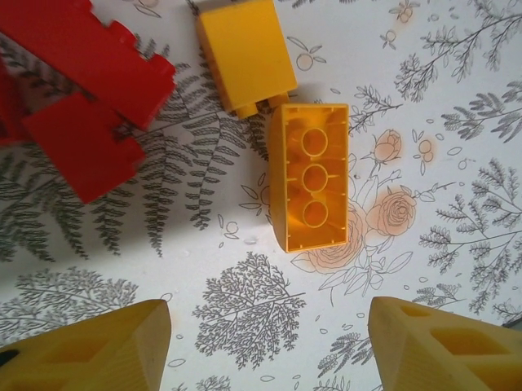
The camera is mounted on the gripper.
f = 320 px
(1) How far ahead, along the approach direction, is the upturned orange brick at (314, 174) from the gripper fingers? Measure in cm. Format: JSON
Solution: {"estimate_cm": 6.5}
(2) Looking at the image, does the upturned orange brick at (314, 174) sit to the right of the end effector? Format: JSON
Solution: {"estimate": true}
